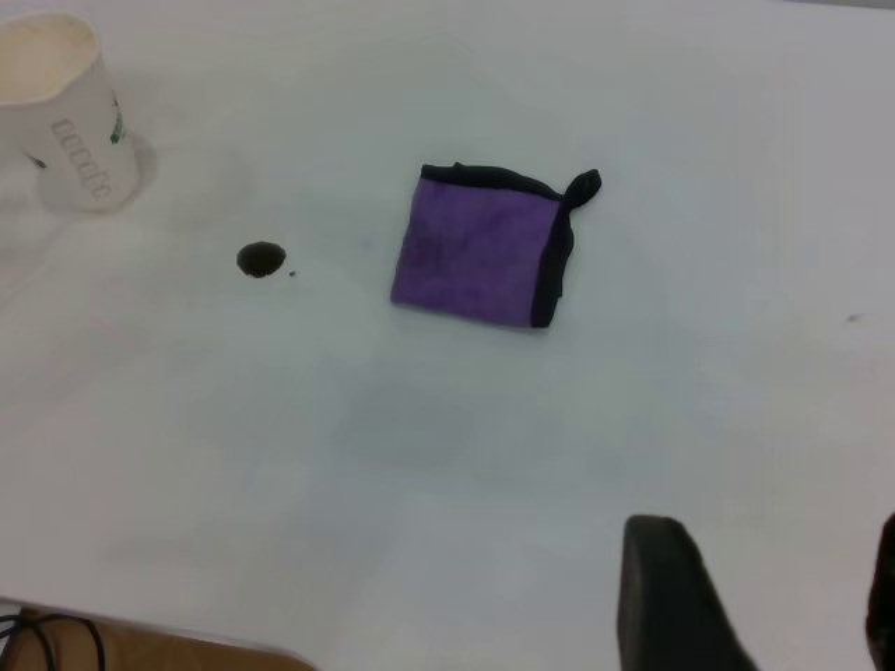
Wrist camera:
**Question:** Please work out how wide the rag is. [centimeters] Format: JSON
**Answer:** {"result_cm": 11.5}

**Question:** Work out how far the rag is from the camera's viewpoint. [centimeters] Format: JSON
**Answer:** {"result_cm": 58.2}

